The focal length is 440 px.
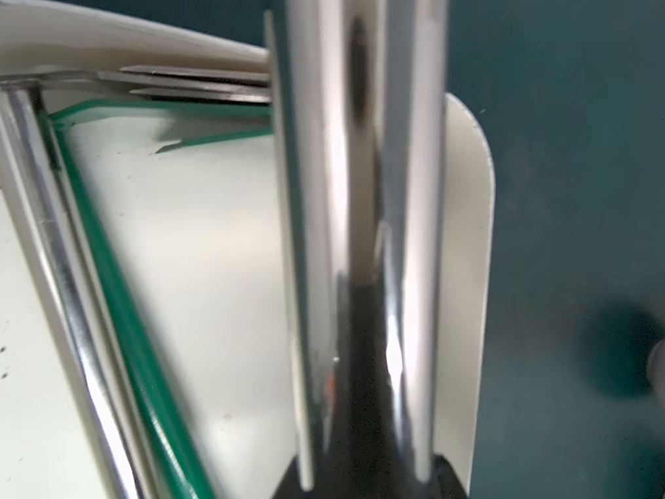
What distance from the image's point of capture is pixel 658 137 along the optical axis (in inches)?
15.01

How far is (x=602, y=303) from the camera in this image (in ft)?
1.236

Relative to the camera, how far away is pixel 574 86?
13.19 inches

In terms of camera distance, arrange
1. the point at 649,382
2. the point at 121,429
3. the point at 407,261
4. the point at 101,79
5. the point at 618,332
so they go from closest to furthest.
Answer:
the point at 407,261 → the point at 101,79 → the point at 121,429 → the point at 618,332 → the point at 649,382

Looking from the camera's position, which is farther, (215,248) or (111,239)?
(215,248)

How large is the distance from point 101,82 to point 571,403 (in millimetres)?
408

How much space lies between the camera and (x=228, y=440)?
26.3 centimetres

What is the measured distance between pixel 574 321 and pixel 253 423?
0.906 ft

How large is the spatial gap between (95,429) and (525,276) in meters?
0.294

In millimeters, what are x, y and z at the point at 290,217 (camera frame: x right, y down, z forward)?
(-5, -4, 62)

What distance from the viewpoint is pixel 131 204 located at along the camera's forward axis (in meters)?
0.230

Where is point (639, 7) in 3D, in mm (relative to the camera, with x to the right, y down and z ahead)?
(267, -197, 353)

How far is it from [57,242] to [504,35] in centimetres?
29.8

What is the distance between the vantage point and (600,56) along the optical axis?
1.122ft

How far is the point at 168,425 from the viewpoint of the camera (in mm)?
229

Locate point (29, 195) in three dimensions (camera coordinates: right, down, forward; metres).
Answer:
(-0.112, -0.019, 0.175)

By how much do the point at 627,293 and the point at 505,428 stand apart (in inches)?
6.74

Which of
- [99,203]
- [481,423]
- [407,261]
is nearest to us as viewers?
[407,261]

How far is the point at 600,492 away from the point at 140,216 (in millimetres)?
459

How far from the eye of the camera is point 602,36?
34.0 cm

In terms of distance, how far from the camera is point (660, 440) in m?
0.435

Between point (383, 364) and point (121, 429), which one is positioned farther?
point (121, 429)

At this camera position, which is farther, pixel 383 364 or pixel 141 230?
pixel 141 230
